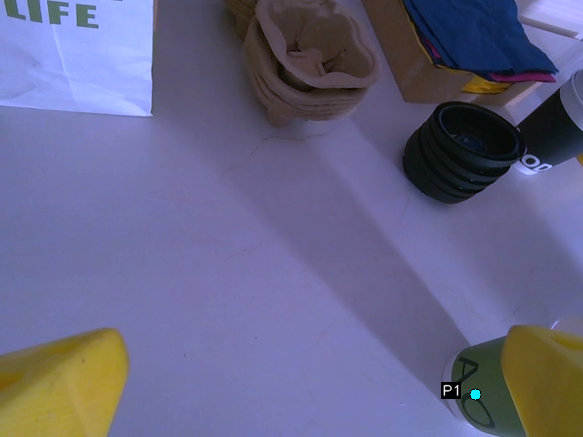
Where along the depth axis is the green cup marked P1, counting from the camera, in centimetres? 27
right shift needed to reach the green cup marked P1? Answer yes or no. Yes.
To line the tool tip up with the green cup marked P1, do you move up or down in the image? down
